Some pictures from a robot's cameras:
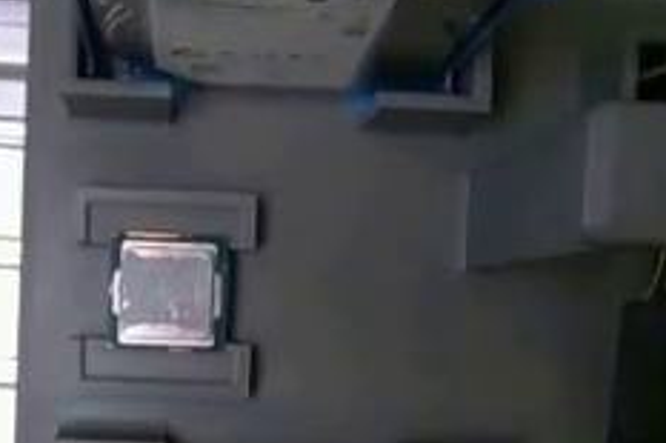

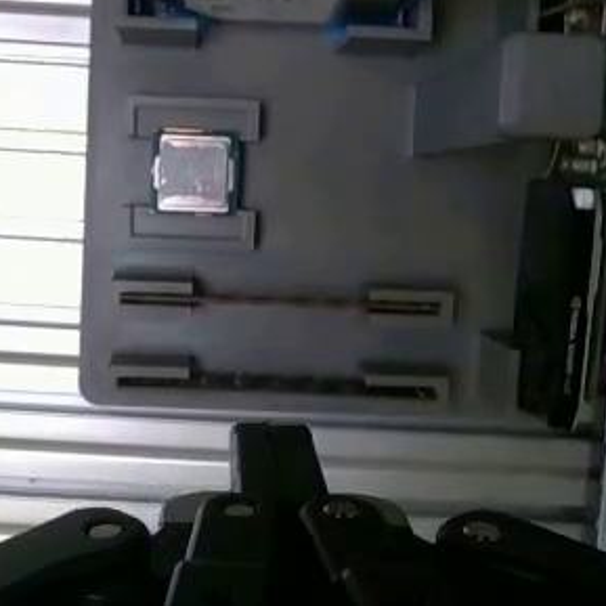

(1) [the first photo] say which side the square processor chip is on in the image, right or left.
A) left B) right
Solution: A)
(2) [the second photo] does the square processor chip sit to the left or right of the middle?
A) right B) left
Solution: B)
